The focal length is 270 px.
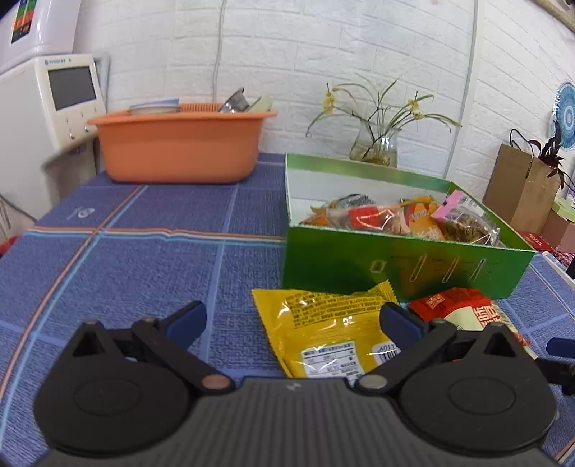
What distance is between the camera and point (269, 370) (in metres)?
0.158

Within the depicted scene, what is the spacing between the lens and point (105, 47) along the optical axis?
1.321 feet

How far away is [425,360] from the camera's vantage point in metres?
0.067

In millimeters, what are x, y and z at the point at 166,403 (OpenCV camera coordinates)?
(-29, 37, 47)

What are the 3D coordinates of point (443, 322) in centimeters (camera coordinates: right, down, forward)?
(5.6, 3.2, 8.7)

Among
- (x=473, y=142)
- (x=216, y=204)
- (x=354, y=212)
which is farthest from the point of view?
(x=473, y=142)

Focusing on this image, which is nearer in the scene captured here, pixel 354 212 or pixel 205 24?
pixel 354 212

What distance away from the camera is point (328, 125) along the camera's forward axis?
0.605 m

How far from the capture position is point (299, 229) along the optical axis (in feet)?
0.591

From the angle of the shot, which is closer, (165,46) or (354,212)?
(354,212)

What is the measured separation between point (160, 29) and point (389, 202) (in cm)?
63.0

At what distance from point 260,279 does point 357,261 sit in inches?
3.45

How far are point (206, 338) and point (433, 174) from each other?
0.751 metres

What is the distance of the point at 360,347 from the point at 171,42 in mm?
679

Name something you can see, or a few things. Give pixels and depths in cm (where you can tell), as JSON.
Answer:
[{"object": "yellow pack", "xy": [323, 330], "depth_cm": 15.1}, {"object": "white appliance", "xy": [54, 104]}, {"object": "green box", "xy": [395, 262], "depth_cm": 20.0}, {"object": "plant", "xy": [377, 143], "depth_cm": 52.7}, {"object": "red pack", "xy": [463, 308], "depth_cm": 17.8}, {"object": "orange tub", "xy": [179, 147], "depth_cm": 34.6}]

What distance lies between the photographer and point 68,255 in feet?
0.690

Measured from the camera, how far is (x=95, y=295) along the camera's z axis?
7.03 inches

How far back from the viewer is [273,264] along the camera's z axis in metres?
0.254
